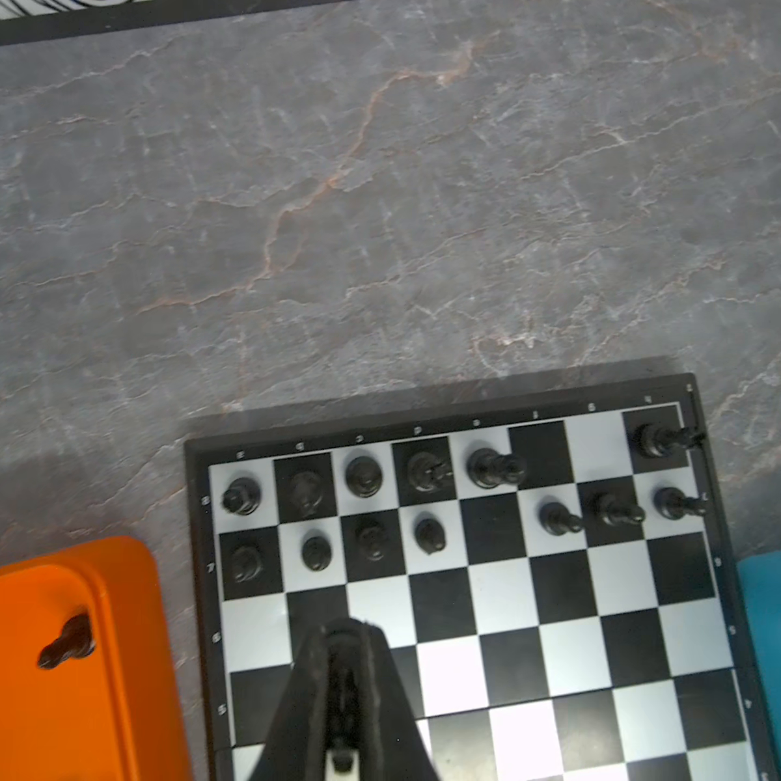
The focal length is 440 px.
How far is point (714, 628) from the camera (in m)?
0.224
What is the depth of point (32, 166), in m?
0.267
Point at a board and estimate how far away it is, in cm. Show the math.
Pixel: (573, 655)
Edges: (201, 642), (735, 576)
Apparent size = sqrt((735 - 201)**2 + (642 - 576)**2) = 538 px
Real size ~ 27.7 cm
Depth = focal length * real size / apparent size = 440 * 27.7 / 538 = 22.7 cm
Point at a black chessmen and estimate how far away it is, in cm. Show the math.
Pixel: (494, 467)
Edges: (467, 468), (525, 468)
Apparent size = 525 - 467 = 58 px
Real size ~ 2.9 cm
Depth = focal length * real size / apparent size = 440 * 2.9 / 58 = 22.0 cm
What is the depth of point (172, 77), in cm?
27.6
